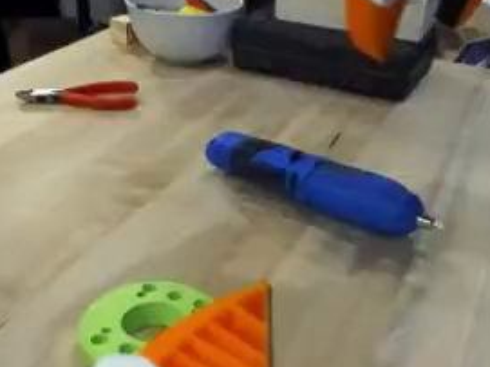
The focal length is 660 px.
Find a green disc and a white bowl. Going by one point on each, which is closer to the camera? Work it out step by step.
Green disc: pixel (140, 306), depth ≈ 42.1 cm
White bowl: pixel (185, 38), depth ≈ 81.5 cm
Compare the depths: 42.1 < 81.5
Answer: green disc
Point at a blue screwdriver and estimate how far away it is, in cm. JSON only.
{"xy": [357, 196], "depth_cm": 52.2}
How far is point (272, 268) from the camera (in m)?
0.498
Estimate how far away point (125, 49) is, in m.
0.899
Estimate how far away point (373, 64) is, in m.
0.768
